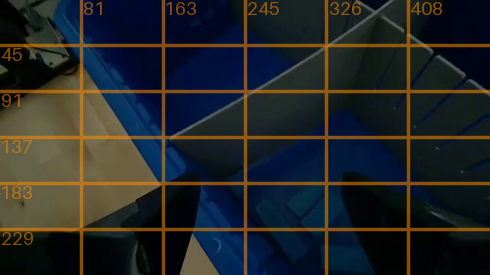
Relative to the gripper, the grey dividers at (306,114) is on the right.
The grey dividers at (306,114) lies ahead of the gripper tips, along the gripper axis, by 0.231 m.
